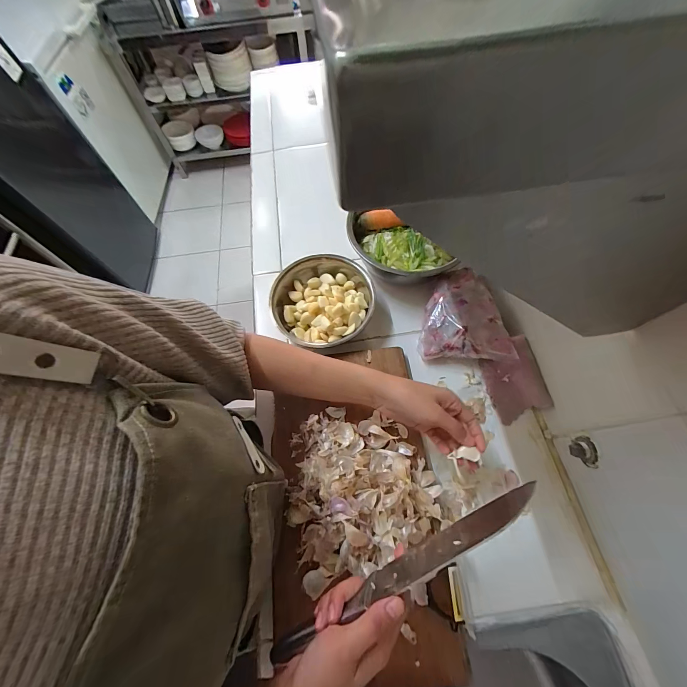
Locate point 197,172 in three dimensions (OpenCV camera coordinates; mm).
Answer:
(-1088, -1274, 2165)

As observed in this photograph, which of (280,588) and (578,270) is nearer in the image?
(578,270)

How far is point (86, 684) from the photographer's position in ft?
0.495

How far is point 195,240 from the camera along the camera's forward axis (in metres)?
1.924

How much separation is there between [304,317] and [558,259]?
0.375 meters

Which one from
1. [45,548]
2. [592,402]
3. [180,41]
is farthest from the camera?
[180,41]

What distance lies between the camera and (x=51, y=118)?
4.579 ft

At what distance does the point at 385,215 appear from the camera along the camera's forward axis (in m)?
0.545

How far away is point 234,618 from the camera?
0.219 m

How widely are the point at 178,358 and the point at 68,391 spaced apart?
9.3 cm

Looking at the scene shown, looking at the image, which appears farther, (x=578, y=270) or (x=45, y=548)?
(x=578, y=270)

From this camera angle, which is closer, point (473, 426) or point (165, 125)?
point (473, 426)

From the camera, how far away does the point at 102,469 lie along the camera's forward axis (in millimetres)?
179

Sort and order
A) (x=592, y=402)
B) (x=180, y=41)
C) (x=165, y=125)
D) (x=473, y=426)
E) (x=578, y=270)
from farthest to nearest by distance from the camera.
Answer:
(x=165, y=125) → (x=180, y=41) → (x=592, y=402) → (x=473, y=426) → (x=578, y=270)

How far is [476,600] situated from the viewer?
0.376m

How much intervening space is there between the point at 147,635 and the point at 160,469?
9.5cm

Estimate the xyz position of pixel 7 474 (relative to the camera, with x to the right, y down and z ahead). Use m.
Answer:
(-0.168, 0.065, 0.146)

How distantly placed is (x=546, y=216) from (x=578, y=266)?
0.454ft

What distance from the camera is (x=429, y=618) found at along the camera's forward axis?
1.145 ft

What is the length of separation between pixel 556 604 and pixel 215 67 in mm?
2516

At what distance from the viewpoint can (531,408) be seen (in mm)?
462

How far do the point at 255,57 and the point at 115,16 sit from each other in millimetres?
883

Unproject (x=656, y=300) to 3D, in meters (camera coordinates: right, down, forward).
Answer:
(0.261, -0.036, 0.243)
